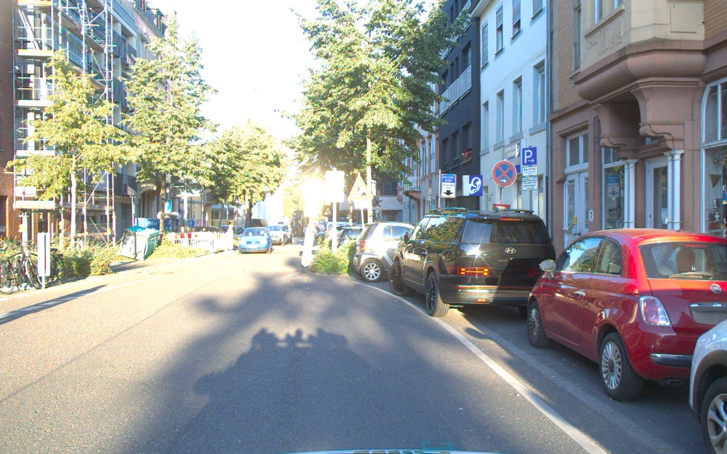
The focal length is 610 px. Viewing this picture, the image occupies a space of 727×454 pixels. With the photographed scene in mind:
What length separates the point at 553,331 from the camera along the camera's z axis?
7.43 metres

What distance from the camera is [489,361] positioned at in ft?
22.9

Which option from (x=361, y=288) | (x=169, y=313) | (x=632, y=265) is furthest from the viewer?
(x=361, y=288)

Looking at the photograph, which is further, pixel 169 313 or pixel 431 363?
pixel 169 313

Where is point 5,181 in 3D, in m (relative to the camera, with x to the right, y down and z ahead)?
(-15.23, -1.67, 25.58)

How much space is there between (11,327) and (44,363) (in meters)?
3.21

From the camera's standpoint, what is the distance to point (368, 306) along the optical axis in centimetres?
1116

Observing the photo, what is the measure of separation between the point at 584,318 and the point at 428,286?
441 cm

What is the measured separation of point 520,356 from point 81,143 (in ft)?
57.1

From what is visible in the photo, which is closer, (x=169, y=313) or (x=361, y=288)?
(x=169, y=313)

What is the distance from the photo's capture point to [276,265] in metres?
22.9

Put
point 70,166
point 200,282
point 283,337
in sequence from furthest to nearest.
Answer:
point 70,166, point 200,282, point 283,337

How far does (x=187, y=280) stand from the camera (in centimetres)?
1623

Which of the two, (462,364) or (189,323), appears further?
(189,323)

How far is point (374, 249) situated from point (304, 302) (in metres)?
4.98

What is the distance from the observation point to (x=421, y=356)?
7056 millimetres

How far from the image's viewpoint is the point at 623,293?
567 centimetres

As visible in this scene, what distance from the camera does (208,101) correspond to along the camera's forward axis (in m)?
30.3

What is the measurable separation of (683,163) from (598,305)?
6745mm

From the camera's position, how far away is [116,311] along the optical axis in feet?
34.8

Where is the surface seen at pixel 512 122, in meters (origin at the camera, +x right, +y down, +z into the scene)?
(5.20, -3.52, 22.27)

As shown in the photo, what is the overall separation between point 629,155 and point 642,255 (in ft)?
26.6

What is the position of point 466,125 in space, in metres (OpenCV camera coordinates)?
(4.60, -4.43, 28.96)
